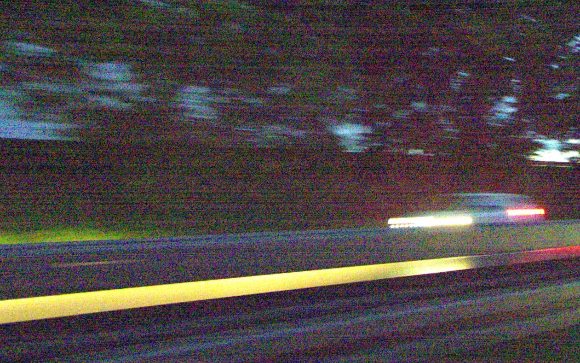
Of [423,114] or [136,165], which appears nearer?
[136,165]

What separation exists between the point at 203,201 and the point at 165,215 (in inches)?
60.2

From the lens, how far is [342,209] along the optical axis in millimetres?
18554

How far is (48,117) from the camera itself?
15.7 metres

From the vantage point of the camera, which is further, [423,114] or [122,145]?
[423,114]

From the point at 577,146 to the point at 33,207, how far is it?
2950 centimetres

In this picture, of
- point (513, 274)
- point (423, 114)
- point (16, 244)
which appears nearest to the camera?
point (513, 274)

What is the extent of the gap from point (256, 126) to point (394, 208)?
6.81 m

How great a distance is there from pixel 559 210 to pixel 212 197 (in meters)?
19.6

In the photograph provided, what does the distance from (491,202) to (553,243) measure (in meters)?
10.2

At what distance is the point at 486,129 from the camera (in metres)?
22.5

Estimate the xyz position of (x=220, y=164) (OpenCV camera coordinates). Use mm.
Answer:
(-2494, -599, 16949)

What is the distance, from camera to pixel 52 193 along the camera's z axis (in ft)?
49.3

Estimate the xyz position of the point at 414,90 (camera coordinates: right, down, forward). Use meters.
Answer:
(6.33, -4.45, 22.51)

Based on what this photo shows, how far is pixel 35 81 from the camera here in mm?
12908

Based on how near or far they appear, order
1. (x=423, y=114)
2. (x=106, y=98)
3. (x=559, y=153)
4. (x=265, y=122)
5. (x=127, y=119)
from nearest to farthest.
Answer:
1. (x=127, y=119)
2. (x=106, y=98)
3. (x=265, y=122)
4. (x=423, y=114)
5. (x=559, y=153)

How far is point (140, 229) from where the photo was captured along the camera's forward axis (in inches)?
583

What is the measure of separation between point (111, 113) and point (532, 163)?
20660 millimetres

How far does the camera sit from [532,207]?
41.4 feet

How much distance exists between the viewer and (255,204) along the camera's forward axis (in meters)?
17.4

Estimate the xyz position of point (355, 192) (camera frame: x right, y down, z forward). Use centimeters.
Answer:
(286, 44, 1928)

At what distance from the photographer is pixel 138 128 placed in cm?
1572

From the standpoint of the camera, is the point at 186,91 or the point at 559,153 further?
the point at 559,153
